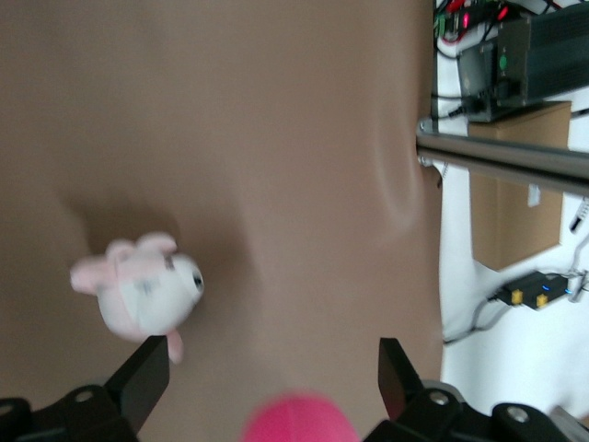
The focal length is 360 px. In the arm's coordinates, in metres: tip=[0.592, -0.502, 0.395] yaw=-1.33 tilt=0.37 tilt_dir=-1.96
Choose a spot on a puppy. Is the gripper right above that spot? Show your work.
Puppy: pixel (139, 295)
Where the gripper would land: (209, 191)
Offset right in the image ≈ -0.094 m
Offset up in the image ≈ -0.081 m
Image right, in the arm's axes = (cos(yaw), sin(yaw)) = (cos(-1.33), sin(-1.33)) = (0.238, -0.971)
Image up, in the arm's axes = (-sin(yaw), cos(yaw)) = (0.971, 0.238)
Move = offset right × image right + offset up × image up = -0.094 × (0.238, -0.971) + (-0.081) × (0.971, 0.238) = (-0.101, 0.072) m
Target = tip + move = (0.592, -0.502) + (-0.101, 0.072) = (0.491, -0.430) m
Length of the move = √((-0.101)² + 0.072²) = 0.124 m
Lined up (within 0.02 m)? 0.124 ≥ 0.02, so no
